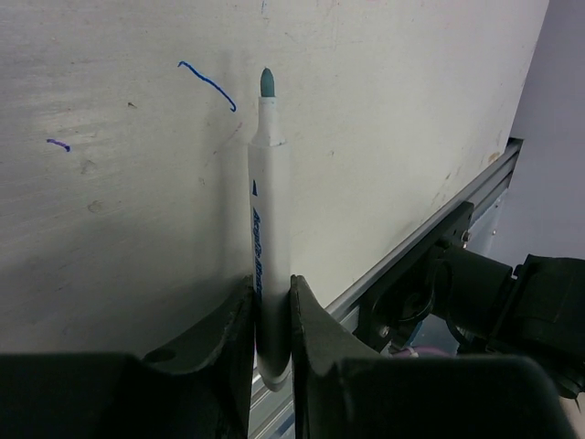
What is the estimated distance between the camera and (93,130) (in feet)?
0.283

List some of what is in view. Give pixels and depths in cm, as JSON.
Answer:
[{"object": "white pen barrel", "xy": [267, 210], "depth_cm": 10.5}]

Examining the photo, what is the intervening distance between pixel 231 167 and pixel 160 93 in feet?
0.115

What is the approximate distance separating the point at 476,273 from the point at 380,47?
188 mm

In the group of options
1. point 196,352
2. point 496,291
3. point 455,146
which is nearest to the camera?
point 196,352

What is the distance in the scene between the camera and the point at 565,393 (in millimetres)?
217

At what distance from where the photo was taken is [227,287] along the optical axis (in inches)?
5.62

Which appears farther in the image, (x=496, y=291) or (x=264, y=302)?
(x=496, y=291)

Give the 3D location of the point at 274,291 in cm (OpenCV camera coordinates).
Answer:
(-0.8, 2.3, 11.7)

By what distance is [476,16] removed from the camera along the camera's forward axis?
0.787ft

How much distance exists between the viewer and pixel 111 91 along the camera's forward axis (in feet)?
0.283

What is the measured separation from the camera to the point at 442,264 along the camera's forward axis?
0.930ft

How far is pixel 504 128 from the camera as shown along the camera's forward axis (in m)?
0.411

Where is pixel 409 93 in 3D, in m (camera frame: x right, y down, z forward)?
(0.064, -0.074, 0.204)

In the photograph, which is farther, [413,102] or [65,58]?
[413,102]

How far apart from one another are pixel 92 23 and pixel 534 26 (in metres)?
0.431

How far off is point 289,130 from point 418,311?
220mm

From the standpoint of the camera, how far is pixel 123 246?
103 millimetres
